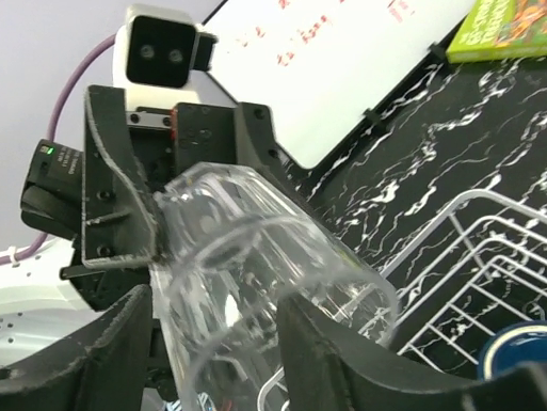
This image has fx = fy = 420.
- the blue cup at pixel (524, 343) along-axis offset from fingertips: 6 cm
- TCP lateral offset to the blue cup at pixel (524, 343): Right by 23 cm
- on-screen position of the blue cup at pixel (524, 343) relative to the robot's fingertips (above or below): Below
